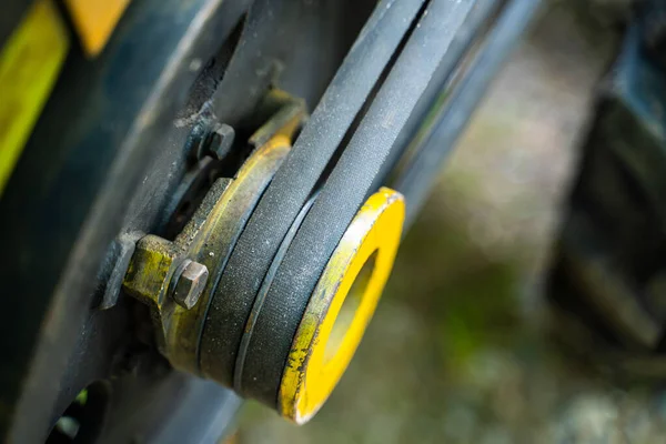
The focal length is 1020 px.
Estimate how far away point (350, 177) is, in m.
0.448
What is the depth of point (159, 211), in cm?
45.6
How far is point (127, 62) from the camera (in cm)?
36.3
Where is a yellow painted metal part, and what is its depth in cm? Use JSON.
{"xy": [331, 299], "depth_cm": 43.8}
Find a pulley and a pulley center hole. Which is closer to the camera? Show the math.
Pulley: at (205, 265), depth: about 46.1 cm
Pulley center hole: at (350, 308), depth: about 58.3 cm
Comparison: 46.1 < 58.3
Closer to the camera: pulley
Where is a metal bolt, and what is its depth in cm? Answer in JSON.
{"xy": [189, 283], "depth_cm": 43.3}
